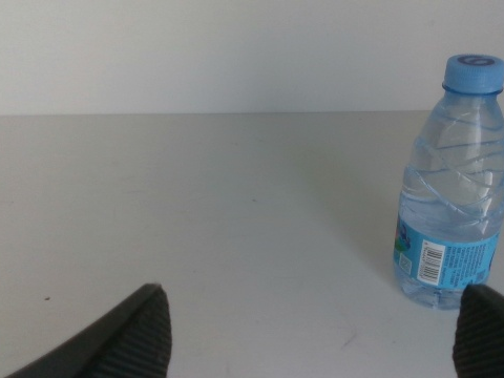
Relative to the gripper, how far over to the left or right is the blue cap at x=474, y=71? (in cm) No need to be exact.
Approximately 9 centimeters right.

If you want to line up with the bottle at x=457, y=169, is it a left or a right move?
The answer is right.

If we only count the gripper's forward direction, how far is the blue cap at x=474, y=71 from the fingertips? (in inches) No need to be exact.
6 inches in the pointing direction.

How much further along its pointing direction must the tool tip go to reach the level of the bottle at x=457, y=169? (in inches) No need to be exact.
Estimated 6 inches.

